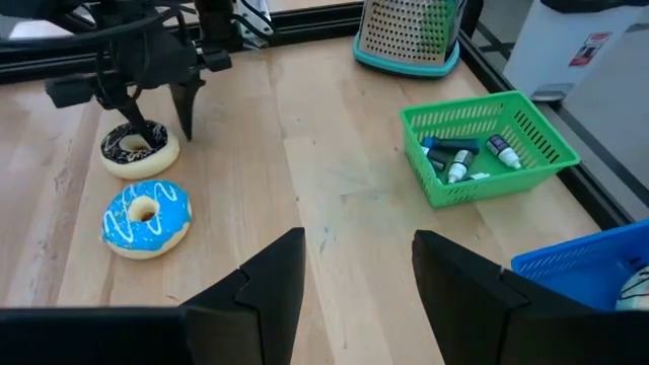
Align with the green basket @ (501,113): left or right?
=> right
With depth held fixed, what translation aligns the gripper with the blue bin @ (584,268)? (Unit: mm) Number only. Positive means right and up.
=> +233, -127
lateral offset of the donut @ (147,216) from the gripper fingers? (Unit: mm) Number only. Positive means right.
=> -190
